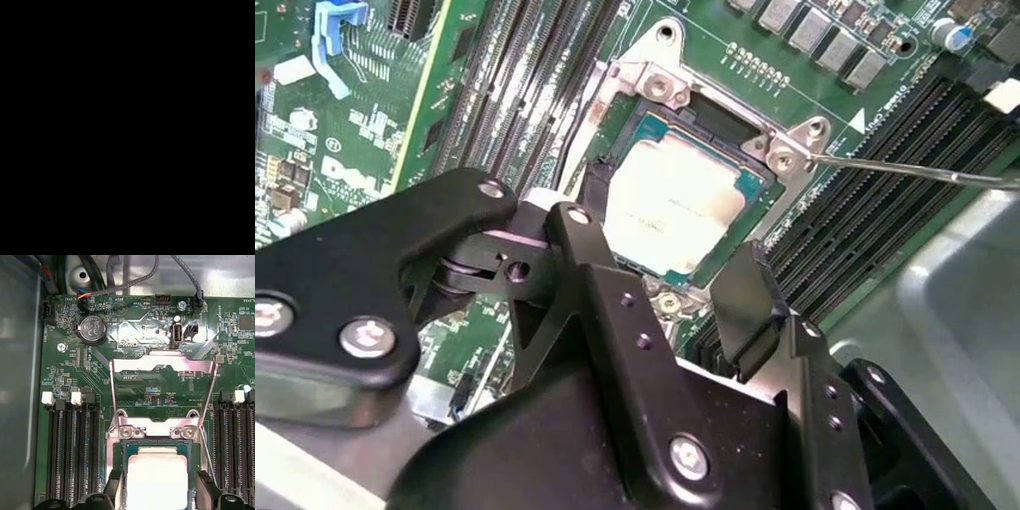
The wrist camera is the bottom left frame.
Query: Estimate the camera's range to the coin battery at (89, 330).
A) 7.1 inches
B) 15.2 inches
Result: A)
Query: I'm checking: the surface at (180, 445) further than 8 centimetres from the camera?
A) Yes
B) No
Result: A)
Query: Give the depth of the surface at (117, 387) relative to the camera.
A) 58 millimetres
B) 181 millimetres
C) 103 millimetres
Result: B)
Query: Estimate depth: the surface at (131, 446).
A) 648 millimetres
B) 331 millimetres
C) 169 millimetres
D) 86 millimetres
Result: C)
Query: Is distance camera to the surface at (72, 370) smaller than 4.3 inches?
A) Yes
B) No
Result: B)
